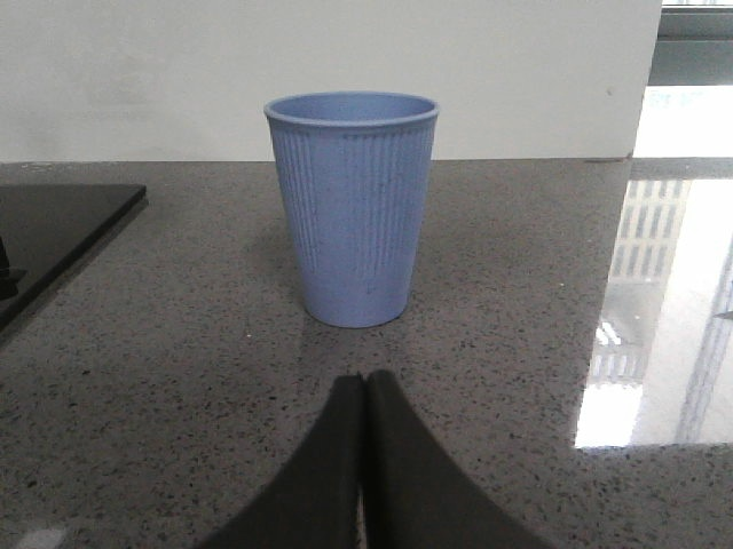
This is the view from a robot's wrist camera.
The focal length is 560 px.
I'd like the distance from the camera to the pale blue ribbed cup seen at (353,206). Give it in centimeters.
24.3 cm
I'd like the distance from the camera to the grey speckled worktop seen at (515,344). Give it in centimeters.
27.6 cm
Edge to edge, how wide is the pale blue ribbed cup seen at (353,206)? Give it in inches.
2.6 in
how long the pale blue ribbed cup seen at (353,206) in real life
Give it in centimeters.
12.4 cm
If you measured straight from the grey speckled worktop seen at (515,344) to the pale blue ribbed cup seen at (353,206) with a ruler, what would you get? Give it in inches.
4.2 in
